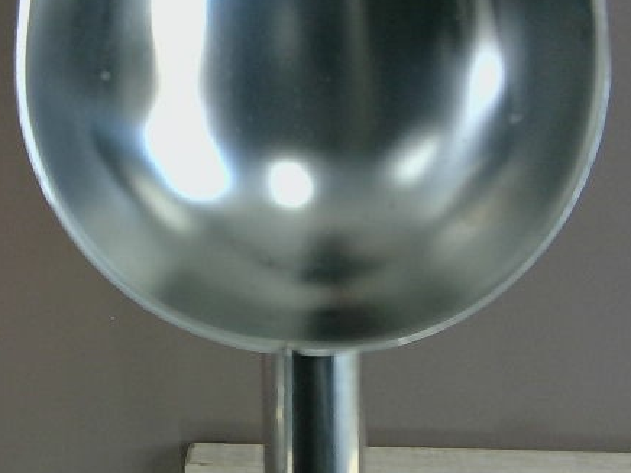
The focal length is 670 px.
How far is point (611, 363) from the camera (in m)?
0.318
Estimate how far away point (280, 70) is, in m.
0.129
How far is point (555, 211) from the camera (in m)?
0.128
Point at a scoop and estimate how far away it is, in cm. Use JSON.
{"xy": [313, 104], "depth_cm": 12.9}
